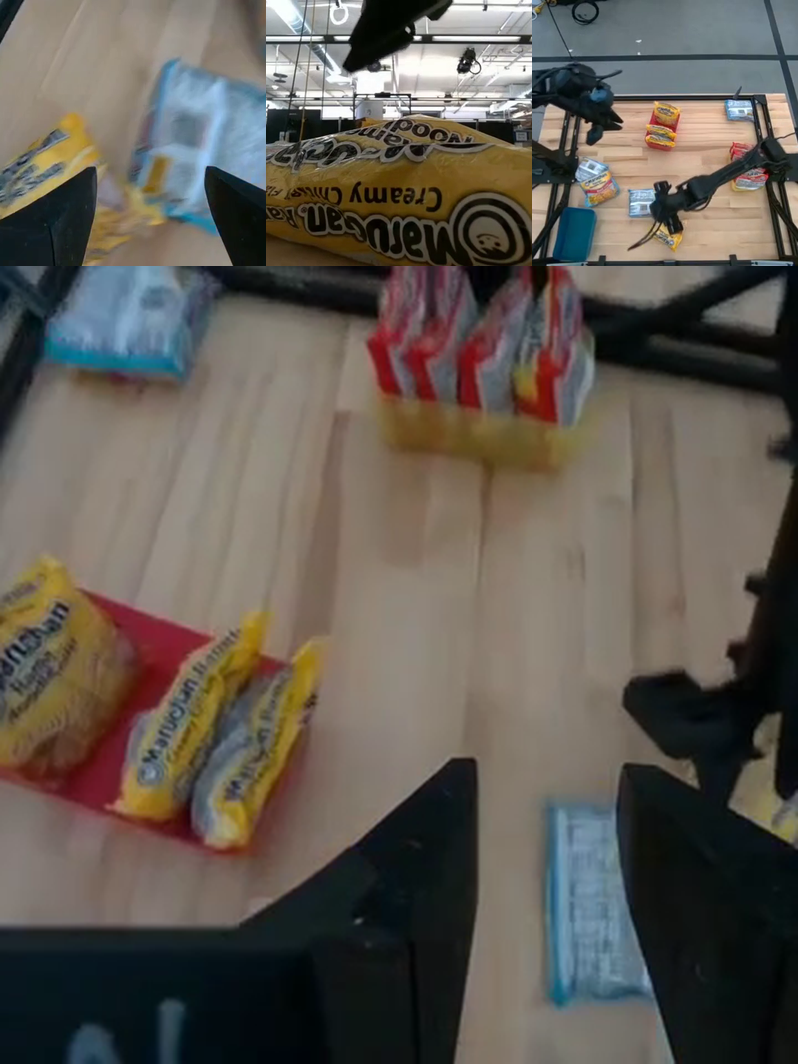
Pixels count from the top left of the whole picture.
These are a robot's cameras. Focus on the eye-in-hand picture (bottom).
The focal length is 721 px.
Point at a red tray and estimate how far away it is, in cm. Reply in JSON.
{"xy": [112, 699], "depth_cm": 45.6}
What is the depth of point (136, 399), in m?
0.595
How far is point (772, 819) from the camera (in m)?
0.520
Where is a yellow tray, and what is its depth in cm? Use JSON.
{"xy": [477, 429], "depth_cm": 60.1}
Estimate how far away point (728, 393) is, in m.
0.742
